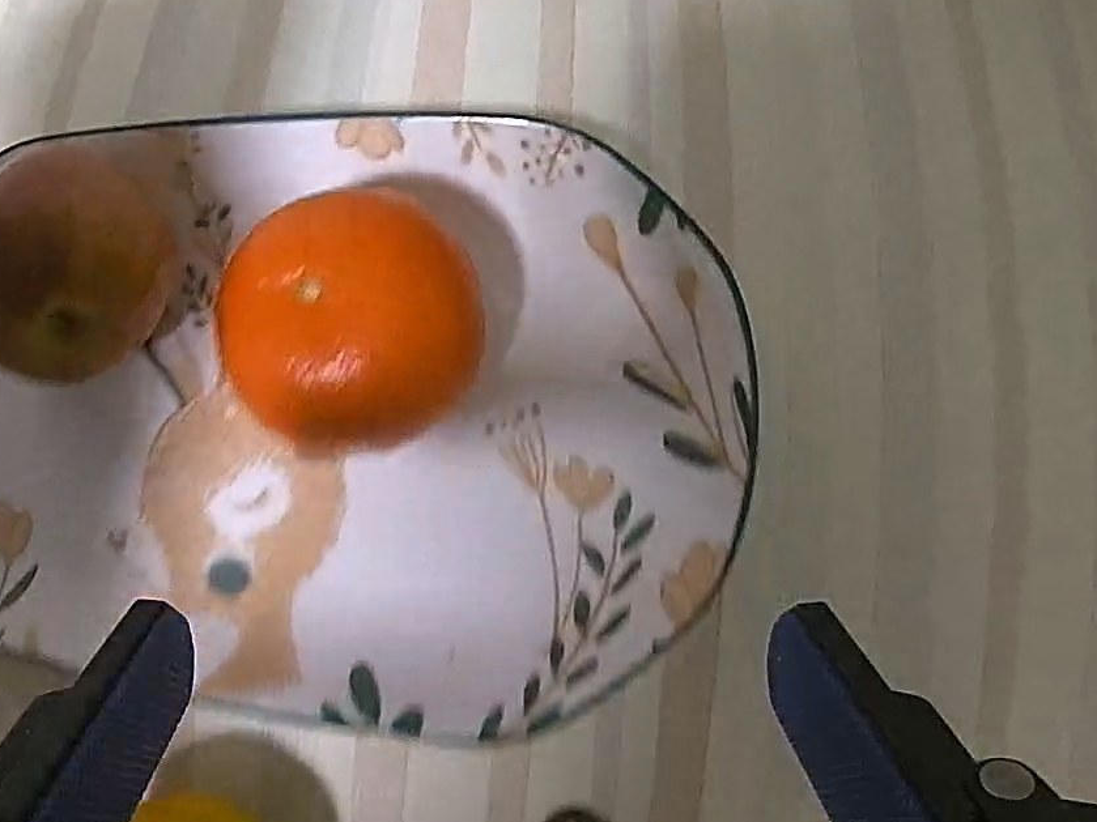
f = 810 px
Would pulling the orange at pixel (348, 314) to the left bring it closer to the centre of the photo?

no

If someone claimed the oval floral plate at pixel (464, 586) is larger than the orange at pixel (348, 314), would they be in error?

no

If a sorter got both items wrong, which would it have put in the 'small' bin: the oval floral plate at pixel (464, 586) or the orange at pixel (348, 314)?

the oval floral plate

